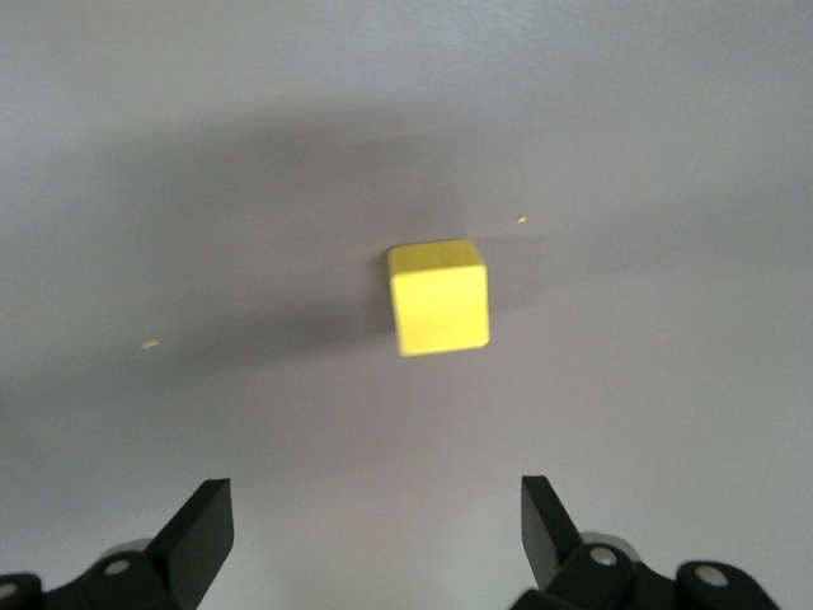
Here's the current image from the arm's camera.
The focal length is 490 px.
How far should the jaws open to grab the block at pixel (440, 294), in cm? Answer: 5.0
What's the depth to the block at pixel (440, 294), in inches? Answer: 10.1
